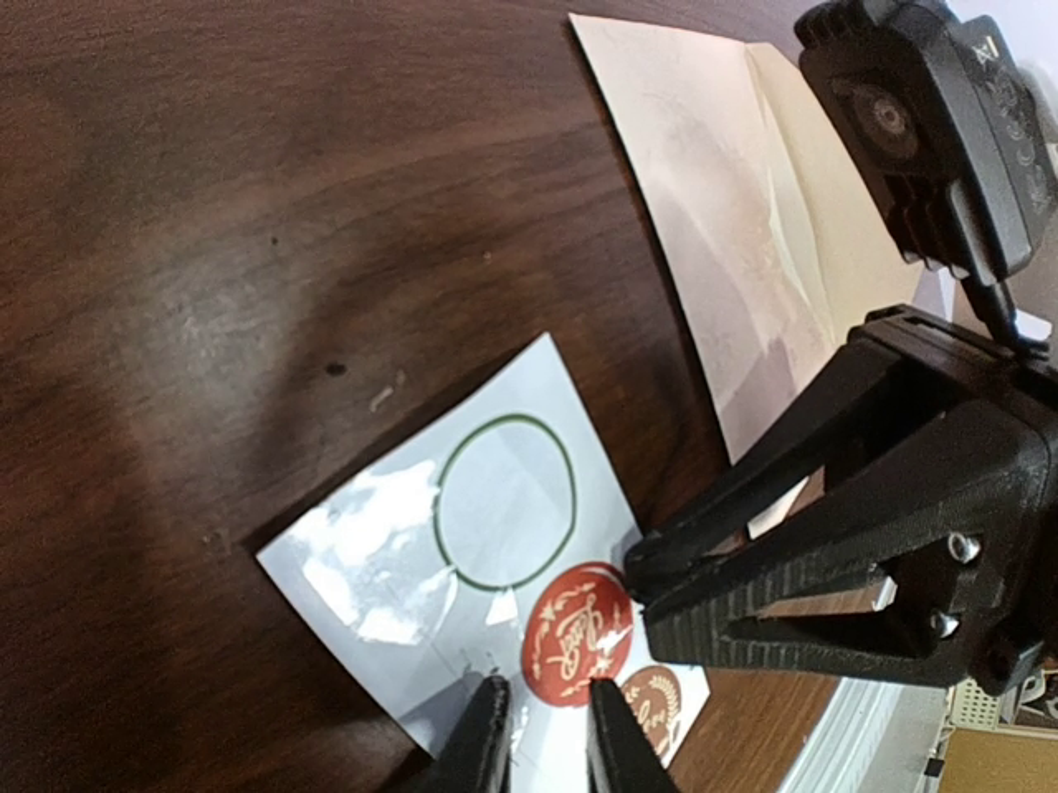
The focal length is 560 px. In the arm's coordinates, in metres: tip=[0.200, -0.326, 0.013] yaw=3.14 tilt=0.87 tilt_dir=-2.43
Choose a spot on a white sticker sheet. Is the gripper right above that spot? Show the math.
White sticker sheet: at (381, 562)
Where the gripper would land: (521, 689)
Error right in the image ≈ -0.029 m
Error up in the image ≈ 0.028 m
Image right, in the arm's axes = (cos(yaw), sin(yaw)) = (cos(3.14), sin(3.14)) = (-1.000, 0.002)
Image up, in the arm's axes = (-sin(yaw), cos(yaw)) = (-0.002, -1.000)
Move = error right * image right + error up * image up = -0.029 * (-1.000, 0.002) + 0.028 * (-0.002, -1.000) = (0.029, -0.028) m
Goal = tip + move = (0.200, -0.326) + (0.029, -0.028) = (0.229, -0.354) m
Length of the move = sqrt(0.029^2 + (-0.028)^2) = 0.040 m
Lined up (within 0.02 m)? 0.040 >= 0.02, so no
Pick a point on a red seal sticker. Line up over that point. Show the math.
Red seal sticker: at (576, 633)
Where the gripper would land: (521, 689)
Error right in the image ≈ 0.014 m
Error up in the image ≈ 0.009 m
Image right, in the arm's axes = (cos(yaw), sin(yaw)) = (cos(3.14), sin(3.14)) = (-1.000, 0.002)
Image up, in the arm's axes = (-sin(yaw), cos(yaw)) = (-0.002, -1.000)
Move = error right * image right + error up * image up = 0.014 * (-1.000, 0.002) + 0.009 * (-0.002, -1.000) = (-0.014, -0.009) m
Goal = tip + move = (0.200, -0.326) + (-0.014, -0.009) = (0.186, -0.335) m
Length of the move = sqrt((-0.014)^2 + (-0.009)^2) = 0.017 m
Lined up before moving (within 0.02 m)? 0.017 < 0.02, so yes
